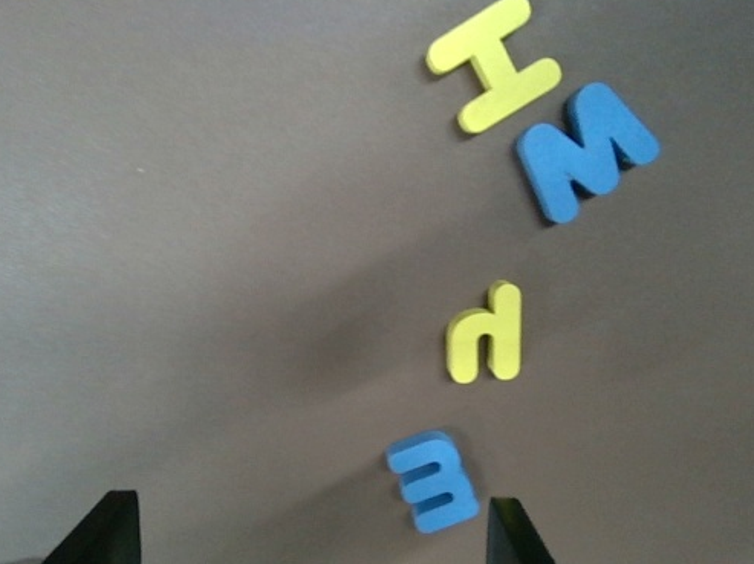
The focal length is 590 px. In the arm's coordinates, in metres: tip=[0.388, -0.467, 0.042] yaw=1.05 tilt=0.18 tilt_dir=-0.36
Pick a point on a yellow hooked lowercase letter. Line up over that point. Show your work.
Yellow hooked lowercase letter: at (505, 333)
Where the gripper would land: (319, 437)
Gap right in the image ≈ 0.062 m
Gap up in the image ≈ 0.040 m
Image right, in the arm's axes = (cos(yaw), sin(yaw)) = (cos(1.05), sin(1.05)) = (0.498, 0.867)
Image up, in the arm's axes = (-sin(yaw), cos(yaw)) = (-0.867, 0.498)
Move = gap right · image right + gap up · image up = 0.062 · (0.498, 0.867) + 0.040 · (-0.867, 0.498) = (-0.004, 0.074) m
New position = tip + move = (0.388, -0.467) + (-0.004, 0.074) = (0.384, -0.393) m
Length of the move = √((-0.004)² + 0.074²) = 0.074 m
Lined up before moving (within 0.02 m)? 0.074 ≥ 0.02, so no
